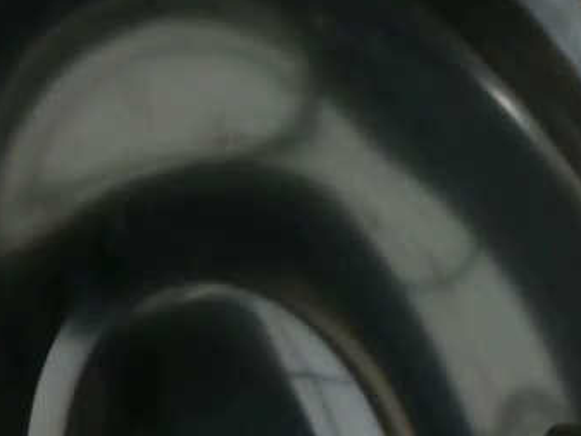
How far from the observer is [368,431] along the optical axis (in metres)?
0.13

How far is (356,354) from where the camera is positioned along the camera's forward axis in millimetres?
133

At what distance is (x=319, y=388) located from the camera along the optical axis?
0.446ft

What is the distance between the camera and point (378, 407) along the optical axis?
5.21 inches
